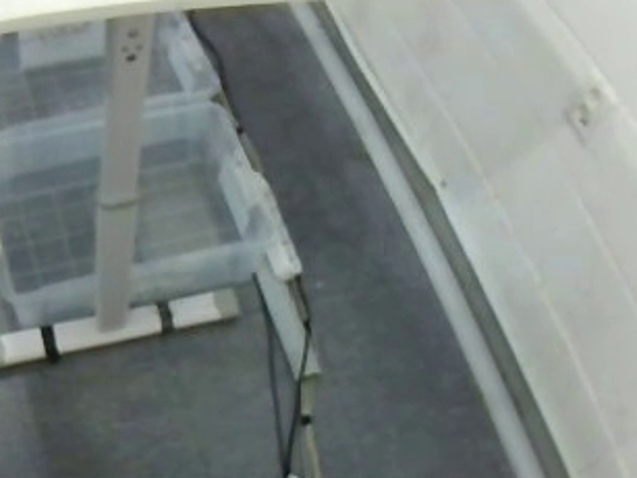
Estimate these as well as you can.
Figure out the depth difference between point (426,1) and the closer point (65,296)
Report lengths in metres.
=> About 0.25 meters
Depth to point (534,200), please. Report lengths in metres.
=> About 1.37 meters
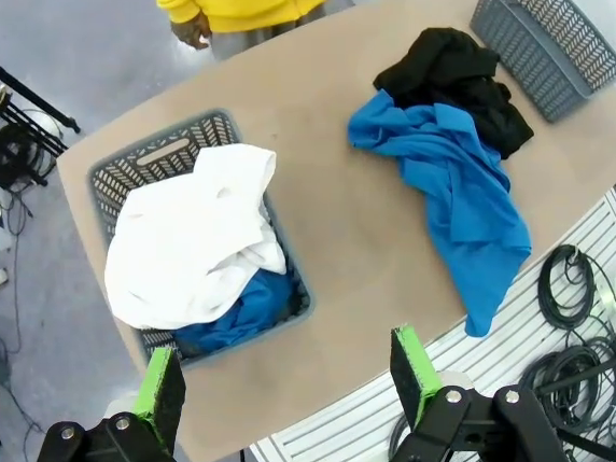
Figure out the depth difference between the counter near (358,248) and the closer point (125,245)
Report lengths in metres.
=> About 0.18 meters
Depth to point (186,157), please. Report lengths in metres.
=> About 0.57 meters
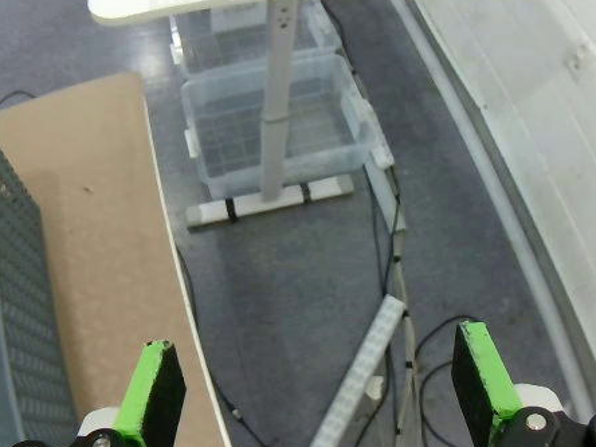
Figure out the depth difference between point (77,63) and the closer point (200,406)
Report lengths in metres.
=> About 1.24 meters
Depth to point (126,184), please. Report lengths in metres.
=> About 0.46 meters
